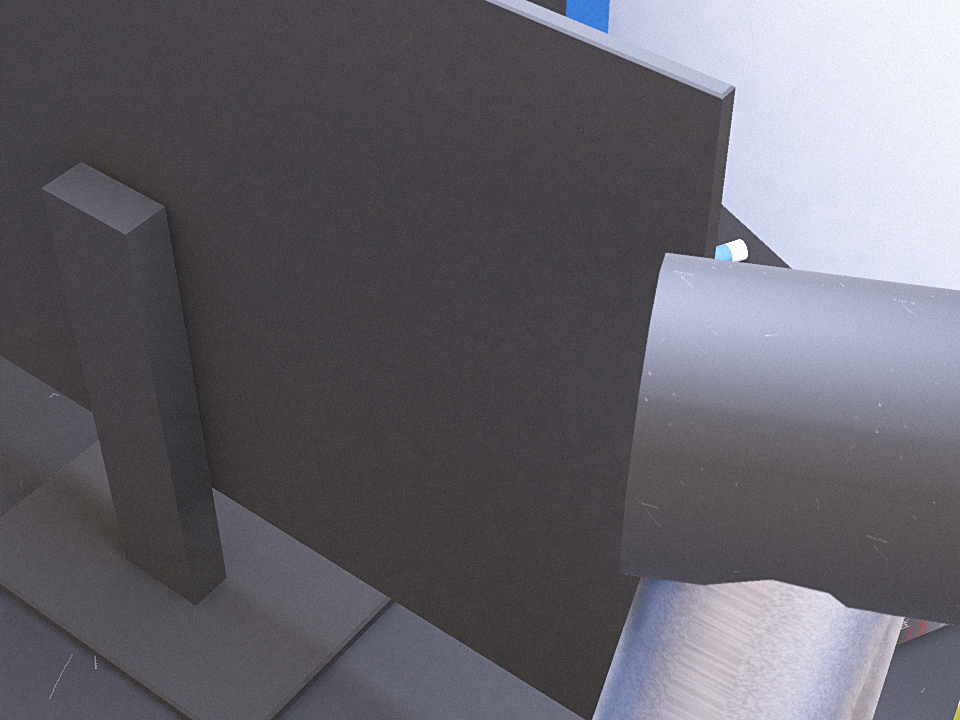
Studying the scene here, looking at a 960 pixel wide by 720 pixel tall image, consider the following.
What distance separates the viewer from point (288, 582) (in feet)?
3.212

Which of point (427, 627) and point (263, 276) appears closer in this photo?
point (263, 276)

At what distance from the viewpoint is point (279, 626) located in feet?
3.140

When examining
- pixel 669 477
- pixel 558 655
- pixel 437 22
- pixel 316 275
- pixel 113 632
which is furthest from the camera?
pixel 113 632

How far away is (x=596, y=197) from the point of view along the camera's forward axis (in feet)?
2.005

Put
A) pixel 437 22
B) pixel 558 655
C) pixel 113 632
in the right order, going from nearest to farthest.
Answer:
pixel 437 22
pixel 558 655
pixel 113 632

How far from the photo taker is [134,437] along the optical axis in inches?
35.14

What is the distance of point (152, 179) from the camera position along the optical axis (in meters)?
0.789

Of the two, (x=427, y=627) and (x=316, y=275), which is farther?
(x=427, y=627)

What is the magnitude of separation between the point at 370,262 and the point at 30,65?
0.666 feet

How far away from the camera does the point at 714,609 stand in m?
0.448

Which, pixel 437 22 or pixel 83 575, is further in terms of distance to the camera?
pixel 83 575

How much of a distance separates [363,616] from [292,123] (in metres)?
0.355

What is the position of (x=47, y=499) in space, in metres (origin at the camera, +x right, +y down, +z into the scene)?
(-0.255, 0.082, 1.024)

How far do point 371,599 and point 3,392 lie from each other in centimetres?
29.7

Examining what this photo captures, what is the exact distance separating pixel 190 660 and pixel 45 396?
0.241 metres

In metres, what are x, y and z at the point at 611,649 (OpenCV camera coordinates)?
(0.059, 0.129, 0.775)

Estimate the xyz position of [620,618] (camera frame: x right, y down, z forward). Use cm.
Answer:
(6.1, 11.3, 75.6)

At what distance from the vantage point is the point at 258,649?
0.946 metres

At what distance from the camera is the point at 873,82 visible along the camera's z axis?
5.215 feet

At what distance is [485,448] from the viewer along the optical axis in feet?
2.446

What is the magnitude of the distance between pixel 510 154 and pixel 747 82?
3.906ft

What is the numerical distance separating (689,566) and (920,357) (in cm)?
7.8
